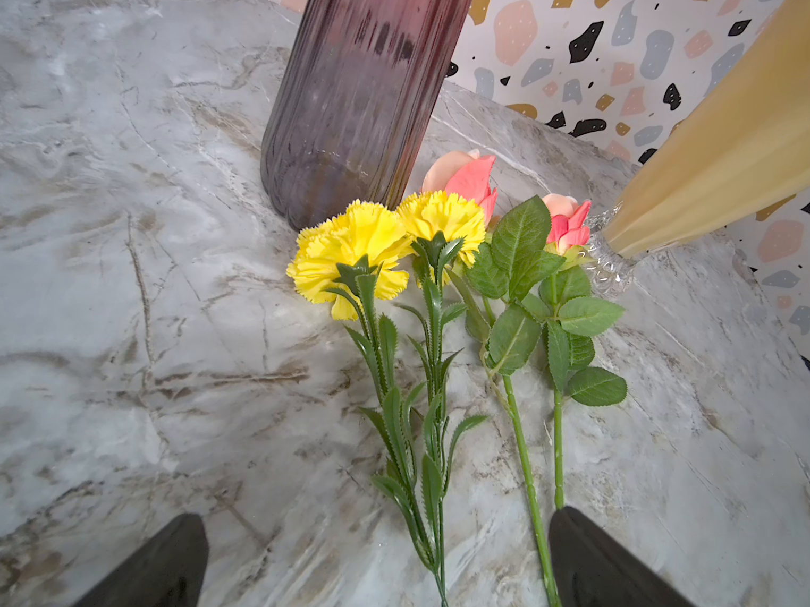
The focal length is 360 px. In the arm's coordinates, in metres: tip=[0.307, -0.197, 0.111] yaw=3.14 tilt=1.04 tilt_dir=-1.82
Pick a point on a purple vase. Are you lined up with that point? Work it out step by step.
Purple vase: at (373, 45)
Going straight down, the gripper lands at: (297, 536)
Error right in the picture ≈ -0.008 m (measured parallel to the ground, though from here the point appears right of the landing spot)
Error up in the picture ≈ 0.193 m
Picture right, in the arm's axes = (cos(yaw), sin(yaw)) = (cos(3.14), sin(3.14)) = (-1.000, 0.002)
Picture up, in the arm's axes = (-sin(yaw), cos(yaw)) = (-0.002, -1.000)
Move = error right × picture right + error up × picture up = -0.008 × (-1.000, 0.002) + 0.193 × (-0.002, -1.000) = (0.008, -0.193) m
New position = tip + move = (0.307, -0.197) + (0.008, -0.193) = (0.315, -0.390) m
Length of the move = √(0.008² + (-0.193)²) = 0.193 m
Lined up (within 0.02 m)? 0.193 ≥ 0.02, so no
